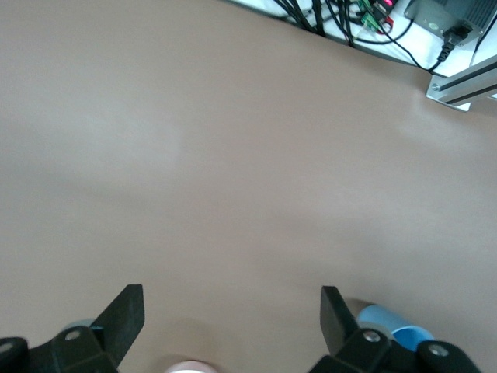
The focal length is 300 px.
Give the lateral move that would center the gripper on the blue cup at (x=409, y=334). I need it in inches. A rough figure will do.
10 in to the right

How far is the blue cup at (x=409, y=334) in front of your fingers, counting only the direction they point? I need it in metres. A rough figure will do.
Approximately 0.26 m

